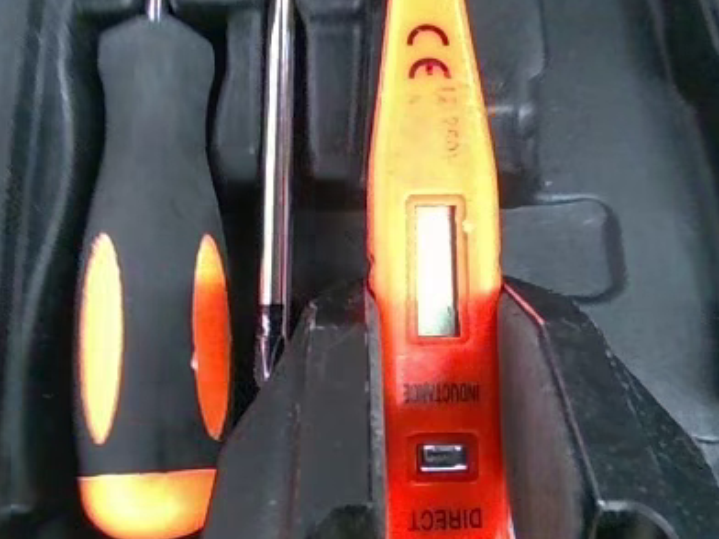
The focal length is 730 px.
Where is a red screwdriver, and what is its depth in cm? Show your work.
Location: (433, 246)
Edge pixels: (369, 233), (499, 228)
Apparent size = √((499 - 369)² + (233 - 228)²) = 130 px
Physical size ≈ 1.6 cm
Depth = focal length · physical size / apparent size = 730 · 1.6 / 130 = 9.0 cm
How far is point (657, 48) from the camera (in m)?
0.139
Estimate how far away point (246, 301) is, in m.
0.119
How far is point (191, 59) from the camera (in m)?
0.120
